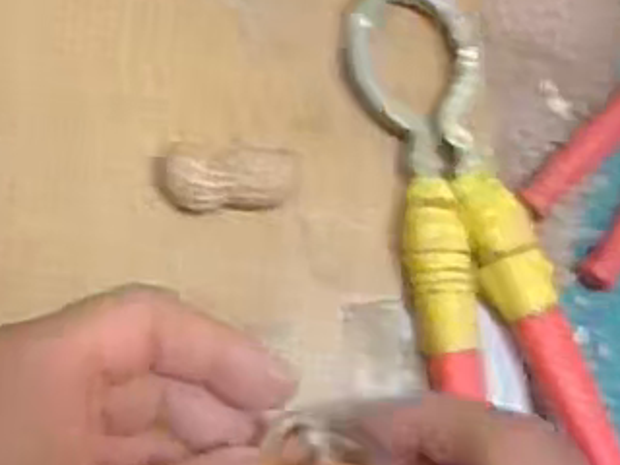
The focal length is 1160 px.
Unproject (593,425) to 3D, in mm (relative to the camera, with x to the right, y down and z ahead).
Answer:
(78, 53, 331)

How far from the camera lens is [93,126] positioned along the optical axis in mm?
345

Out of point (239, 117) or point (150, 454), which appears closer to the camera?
point (150, 454)

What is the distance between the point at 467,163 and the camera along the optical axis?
0.34 metres

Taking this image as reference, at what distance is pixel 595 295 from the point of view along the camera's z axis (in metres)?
0.36

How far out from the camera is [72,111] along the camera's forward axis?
0.34 m

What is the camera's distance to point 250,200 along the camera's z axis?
13.16 inches

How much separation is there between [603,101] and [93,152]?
161 mm

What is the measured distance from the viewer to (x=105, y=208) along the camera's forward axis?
34.3 cm

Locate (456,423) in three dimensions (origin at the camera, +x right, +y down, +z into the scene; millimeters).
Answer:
(33, 44, 272)

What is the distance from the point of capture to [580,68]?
37.7cm

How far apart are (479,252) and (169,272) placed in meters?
0.09

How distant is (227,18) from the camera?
1.172ft

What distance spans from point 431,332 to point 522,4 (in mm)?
119

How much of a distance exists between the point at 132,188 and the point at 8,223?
38 mm

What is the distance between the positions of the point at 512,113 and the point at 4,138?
6.27 inches

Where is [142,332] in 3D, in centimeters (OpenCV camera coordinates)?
(-4.1, 2.4, 28.4)

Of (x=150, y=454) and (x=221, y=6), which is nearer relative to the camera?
(x=150, y=454)

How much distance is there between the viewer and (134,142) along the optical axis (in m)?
0.35

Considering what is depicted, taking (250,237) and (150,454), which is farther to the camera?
(250,237)
